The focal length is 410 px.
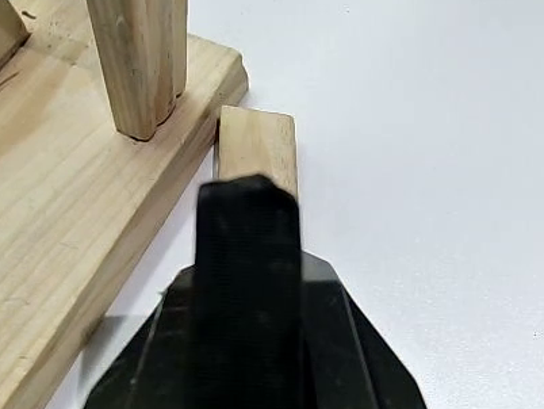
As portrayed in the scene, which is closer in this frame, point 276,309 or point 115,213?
point 276,309

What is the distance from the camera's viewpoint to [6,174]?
0.504 feet

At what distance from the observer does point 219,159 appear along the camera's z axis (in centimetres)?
16.7

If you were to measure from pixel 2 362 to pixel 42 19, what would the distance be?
159 millimetres

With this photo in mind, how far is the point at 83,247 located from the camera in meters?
0.14

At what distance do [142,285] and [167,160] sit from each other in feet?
0.17

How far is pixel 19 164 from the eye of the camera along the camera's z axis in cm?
15.6

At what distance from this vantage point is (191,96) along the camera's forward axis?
0.567ft

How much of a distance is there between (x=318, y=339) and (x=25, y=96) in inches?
6.70

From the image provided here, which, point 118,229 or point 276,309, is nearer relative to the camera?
point 276,309

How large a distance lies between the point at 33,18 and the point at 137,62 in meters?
0.10

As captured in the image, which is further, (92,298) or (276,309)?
(92,298)

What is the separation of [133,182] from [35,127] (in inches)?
2.03

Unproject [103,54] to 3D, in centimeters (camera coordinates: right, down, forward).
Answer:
(-5.6, -4.9, 13.8)

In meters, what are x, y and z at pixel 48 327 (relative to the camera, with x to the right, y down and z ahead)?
(-0.071, 0.039, 0.123)

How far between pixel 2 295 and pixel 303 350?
0.373 ft

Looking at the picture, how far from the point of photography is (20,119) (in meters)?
0.17

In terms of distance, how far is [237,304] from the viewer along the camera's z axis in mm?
59

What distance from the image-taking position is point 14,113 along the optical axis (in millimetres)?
170

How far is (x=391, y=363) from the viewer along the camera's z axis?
6.5 centimetres

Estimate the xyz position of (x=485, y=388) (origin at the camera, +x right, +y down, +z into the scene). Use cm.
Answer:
(7.3, 6.3, 14.2)
